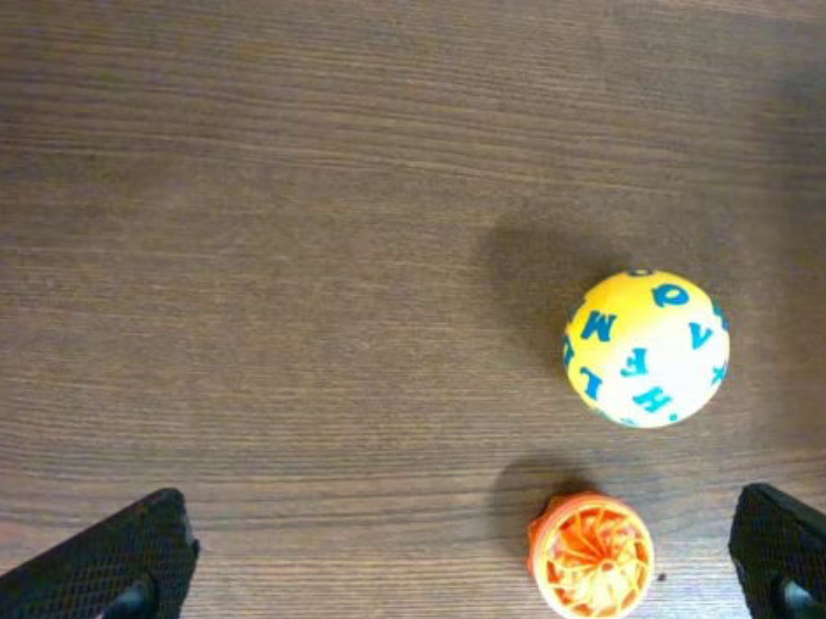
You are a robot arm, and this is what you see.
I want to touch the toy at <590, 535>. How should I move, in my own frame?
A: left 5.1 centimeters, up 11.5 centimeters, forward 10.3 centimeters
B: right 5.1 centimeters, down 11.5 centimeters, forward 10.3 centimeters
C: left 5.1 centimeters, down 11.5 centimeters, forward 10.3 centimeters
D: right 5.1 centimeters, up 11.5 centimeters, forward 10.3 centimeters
B
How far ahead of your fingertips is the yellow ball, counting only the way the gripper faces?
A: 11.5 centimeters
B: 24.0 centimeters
A
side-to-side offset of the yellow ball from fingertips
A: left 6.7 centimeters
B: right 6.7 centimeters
B
